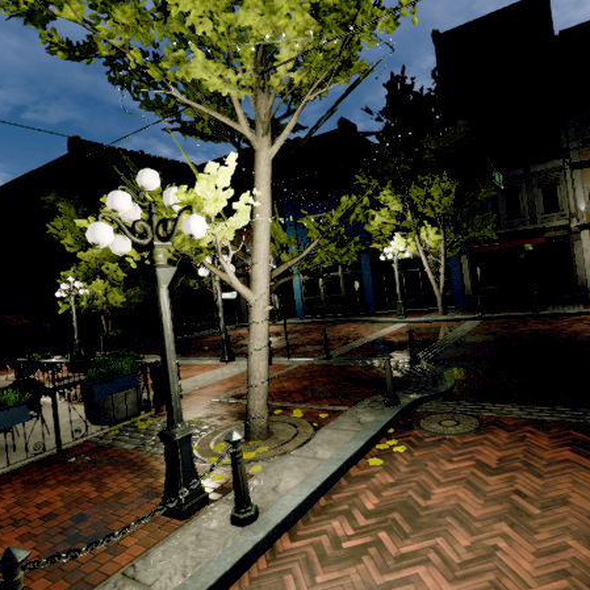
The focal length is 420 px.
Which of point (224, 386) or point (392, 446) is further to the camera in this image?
point (224, 386)

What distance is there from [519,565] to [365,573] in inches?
47.7

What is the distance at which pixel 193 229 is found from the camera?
4.17m

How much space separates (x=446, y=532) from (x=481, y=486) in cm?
94

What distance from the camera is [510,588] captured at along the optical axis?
3.17m

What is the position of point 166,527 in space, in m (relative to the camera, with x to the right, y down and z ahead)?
(-1.29, 2.34, 4.43)

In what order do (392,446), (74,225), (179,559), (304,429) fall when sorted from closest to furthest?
(179,559), (392,446), (304,429), (74,225)

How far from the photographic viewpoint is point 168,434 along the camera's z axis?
15.0ft

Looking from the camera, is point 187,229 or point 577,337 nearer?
point 187,229

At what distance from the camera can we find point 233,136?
6.61 m

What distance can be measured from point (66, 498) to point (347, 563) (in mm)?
3685

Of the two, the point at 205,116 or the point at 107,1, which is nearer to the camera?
the point at 107,1

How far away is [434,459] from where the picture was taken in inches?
212

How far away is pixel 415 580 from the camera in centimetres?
339

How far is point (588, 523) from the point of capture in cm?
376

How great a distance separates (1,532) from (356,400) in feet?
17.6

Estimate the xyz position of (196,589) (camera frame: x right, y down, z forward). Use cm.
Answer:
(-76, 227, 341)

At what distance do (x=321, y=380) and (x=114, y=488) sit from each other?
5.10m

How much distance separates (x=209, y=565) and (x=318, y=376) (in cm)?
660

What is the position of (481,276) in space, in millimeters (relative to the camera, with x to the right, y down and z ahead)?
(9583, -967, 21240)

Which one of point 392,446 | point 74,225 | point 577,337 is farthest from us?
point 74,225

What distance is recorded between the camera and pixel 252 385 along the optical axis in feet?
20.8

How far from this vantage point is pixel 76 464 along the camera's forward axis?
6491 mm
